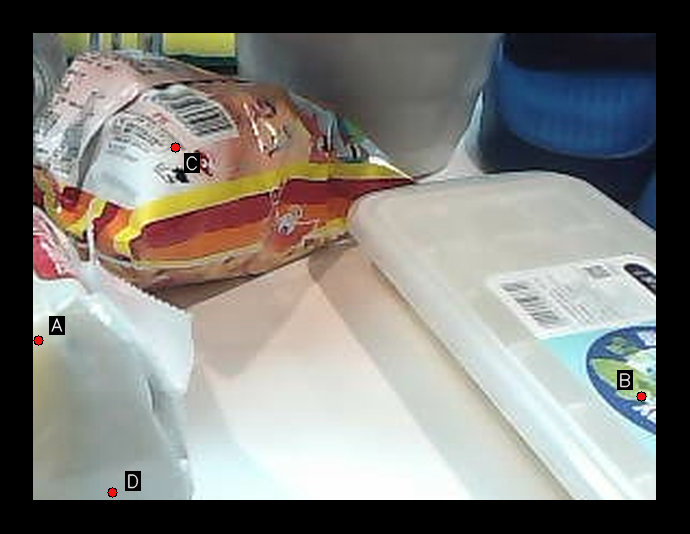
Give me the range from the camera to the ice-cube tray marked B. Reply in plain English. Its depth is about 32.4 cm.
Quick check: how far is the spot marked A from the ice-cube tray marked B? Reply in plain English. Close to 19.3 cm.
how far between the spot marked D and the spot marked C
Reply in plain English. About 15.2 cm apart.
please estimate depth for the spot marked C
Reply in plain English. Looks like 35.1 cm.
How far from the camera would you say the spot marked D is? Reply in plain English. That's 23.4 cm.
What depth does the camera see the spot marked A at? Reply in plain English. Approximately 21.8 cm.
